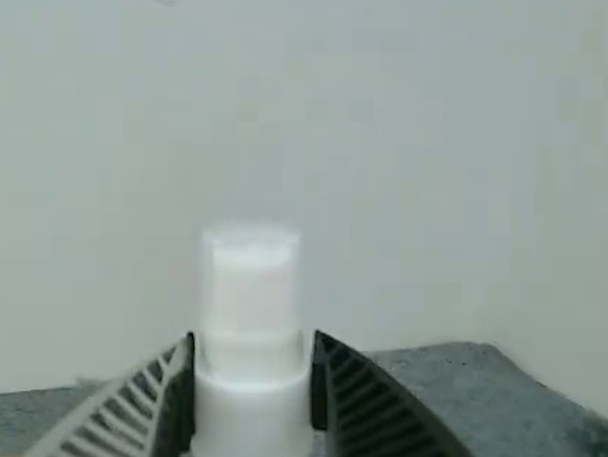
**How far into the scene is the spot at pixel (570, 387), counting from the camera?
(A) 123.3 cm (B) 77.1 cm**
(B)

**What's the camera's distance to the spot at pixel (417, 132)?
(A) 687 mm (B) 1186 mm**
(A)

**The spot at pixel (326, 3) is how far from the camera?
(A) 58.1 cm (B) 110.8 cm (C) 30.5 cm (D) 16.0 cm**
(A)

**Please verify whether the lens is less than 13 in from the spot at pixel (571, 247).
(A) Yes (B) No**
(B)

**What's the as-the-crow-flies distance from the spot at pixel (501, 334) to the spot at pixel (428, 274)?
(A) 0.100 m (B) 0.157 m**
(B)

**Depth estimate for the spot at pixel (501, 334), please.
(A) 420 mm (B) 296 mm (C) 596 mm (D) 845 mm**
(D)

